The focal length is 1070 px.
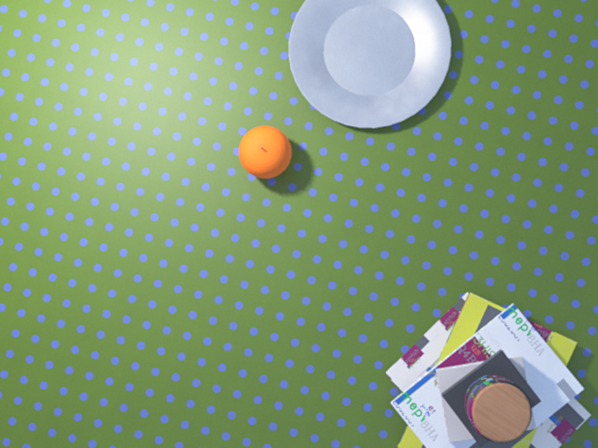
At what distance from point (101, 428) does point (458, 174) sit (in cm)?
64.7

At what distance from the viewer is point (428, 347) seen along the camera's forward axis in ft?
5.064

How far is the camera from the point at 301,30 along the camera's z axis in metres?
1.601

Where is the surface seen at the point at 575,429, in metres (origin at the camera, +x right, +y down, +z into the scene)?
(0.392, 0.292, 1.511)

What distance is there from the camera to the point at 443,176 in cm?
157.4

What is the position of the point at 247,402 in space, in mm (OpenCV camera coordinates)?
(-75, 262, 1575)

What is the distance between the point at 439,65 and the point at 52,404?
30.05 inches

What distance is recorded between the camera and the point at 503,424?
127.6 cm

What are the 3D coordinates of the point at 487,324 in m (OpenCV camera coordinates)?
(0.267, 0.143, 1.514)

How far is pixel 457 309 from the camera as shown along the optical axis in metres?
1.544

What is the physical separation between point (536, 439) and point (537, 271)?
0.787 feet

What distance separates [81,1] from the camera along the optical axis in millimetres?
1657

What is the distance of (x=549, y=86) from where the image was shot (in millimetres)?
1570

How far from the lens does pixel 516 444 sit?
4.951ft

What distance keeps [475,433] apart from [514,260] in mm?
272

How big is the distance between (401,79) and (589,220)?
13.52 inches

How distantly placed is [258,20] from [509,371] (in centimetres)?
64.1

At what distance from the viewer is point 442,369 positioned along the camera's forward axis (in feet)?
4.846
